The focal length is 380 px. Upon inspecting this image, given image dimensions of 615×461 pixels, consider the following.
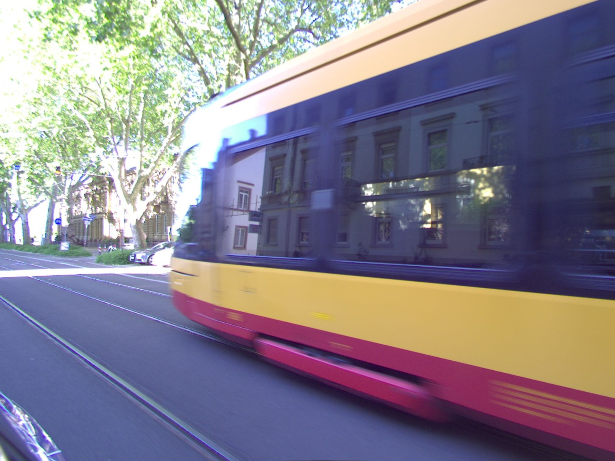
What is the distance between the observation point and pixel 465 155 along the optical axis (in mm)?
2510

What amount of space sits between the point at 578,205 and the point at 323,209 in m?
2.82

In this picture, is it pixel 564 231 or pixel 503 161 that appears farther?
pixel 503 161

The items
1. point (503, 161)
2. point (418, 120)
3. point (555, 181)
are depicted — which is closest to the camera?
point (503, 161)

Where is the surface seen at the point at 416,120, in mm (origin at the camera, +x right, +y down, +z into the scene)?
(806, -787, 2777)

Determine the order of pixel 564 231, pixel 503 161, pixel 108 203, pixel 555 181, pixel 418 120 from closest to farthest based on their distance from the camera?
pixel 564 231 < pixel 503 161 < pixel 418 120 < pixel 555 181 < pixel 108 203

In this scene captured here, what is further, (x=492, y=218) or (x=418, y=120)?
(x=418, y=120)

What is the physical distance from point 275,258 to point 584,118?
3.40m

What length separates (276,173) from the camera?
3992mm

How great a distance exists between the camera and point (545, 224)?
2.24 meters

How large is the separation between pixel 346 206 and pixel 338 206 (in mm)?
75

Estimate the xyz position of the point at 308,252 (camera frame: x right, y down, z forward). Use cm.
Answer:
(1, 22, 388)

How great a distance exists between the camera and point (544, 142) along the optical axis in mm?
4233

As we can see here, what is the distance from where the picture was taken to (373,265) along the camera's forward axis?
299cm

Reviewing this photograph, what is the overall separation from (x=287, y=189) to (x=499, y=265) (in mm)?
2232

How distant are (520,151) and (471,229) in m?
2.63

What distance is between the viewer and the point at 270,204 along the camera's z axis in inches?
155

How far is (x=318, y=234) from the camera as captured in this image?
4490 millimetres

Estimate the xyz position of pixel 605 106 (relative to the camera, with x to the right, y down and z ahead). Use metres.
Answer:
(2.91, -1.17, 3.59)

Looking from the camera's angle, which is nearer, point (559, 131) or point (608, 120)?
point (608, 120)

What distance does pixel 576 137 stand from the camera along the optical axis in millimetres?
3989

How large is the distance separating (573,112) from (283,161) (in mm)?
2952

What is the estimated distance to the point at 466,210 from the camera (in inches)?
99.0
